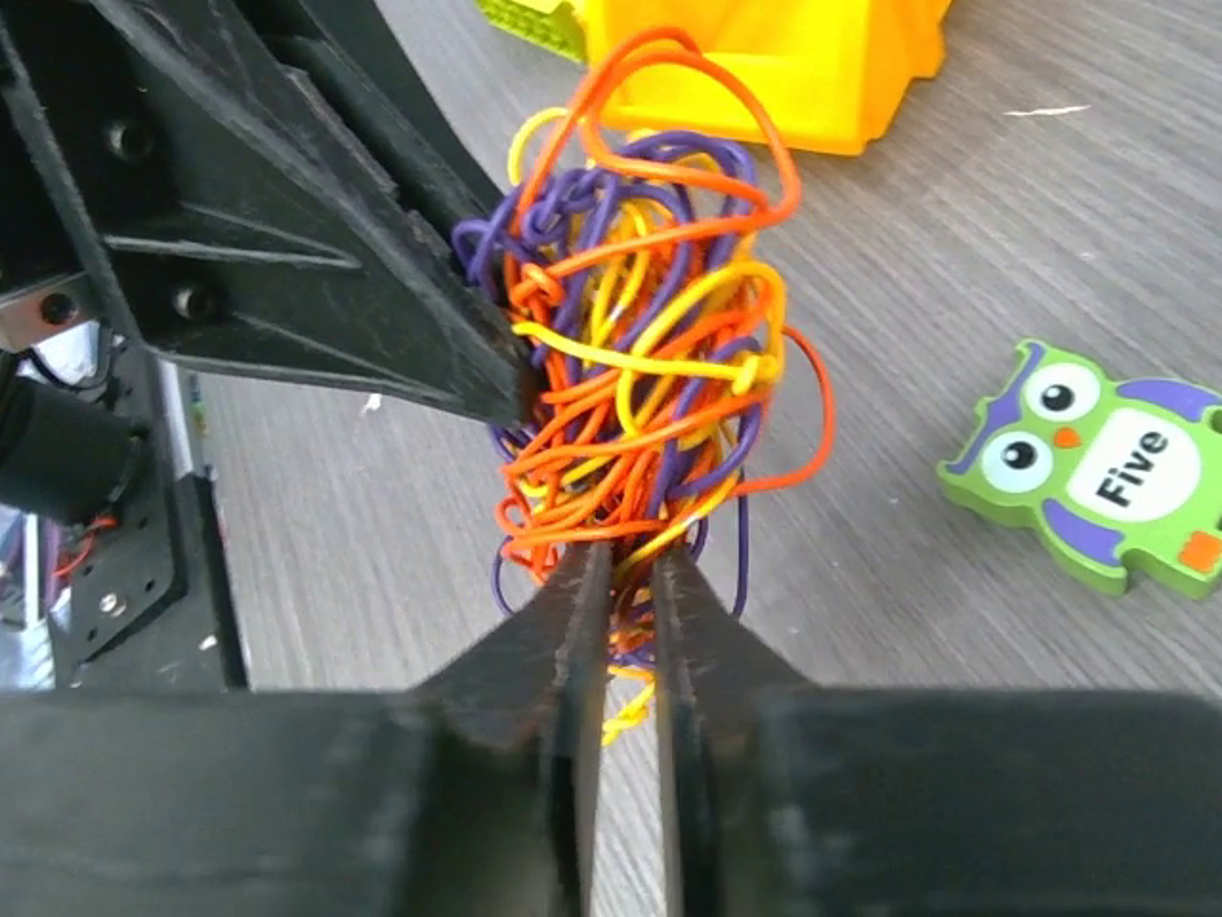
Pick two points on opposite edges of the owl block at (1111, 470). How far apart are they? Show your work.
Real size ≈ 5.4 cm
Edges: (1058, 557), (1168, 378)
Size in pixels = sqrt((1168 - 1058)^2 + (557 - 378)^2) = 210 px
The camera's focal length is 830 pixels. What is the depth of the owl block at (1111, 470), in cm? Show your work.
Depth = focal length * real size / size in pixels = 830 * 5.4 / 210 = 21.3 cm
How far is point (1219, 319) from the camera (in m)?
0.23
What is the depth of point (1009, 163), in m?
0.28
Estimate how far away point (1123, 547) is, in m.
0.20
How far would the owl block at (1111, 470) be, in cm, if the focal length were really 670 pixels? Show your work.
Depth = focal length * real size / size in pixels = 670 * 5.4 / 210 = 17.2 cm
